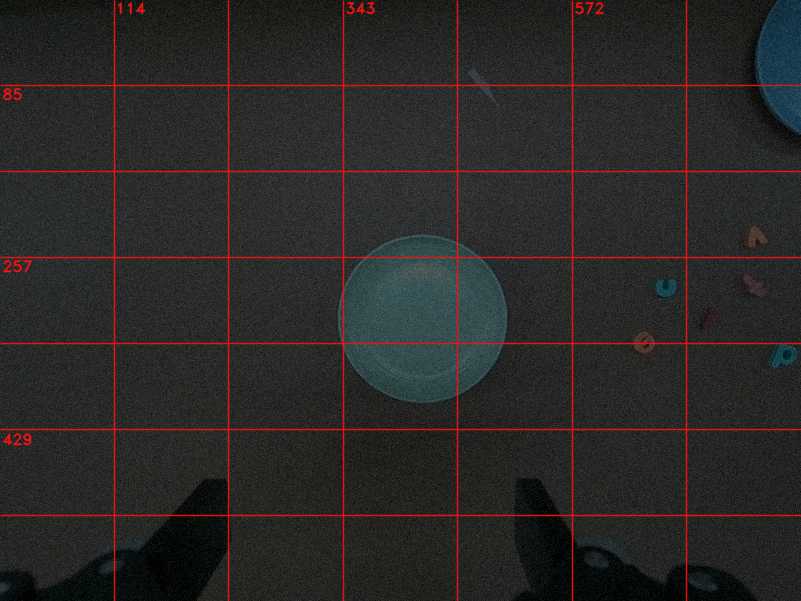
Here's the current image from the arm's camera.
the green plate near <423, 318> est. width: 197 millimetres
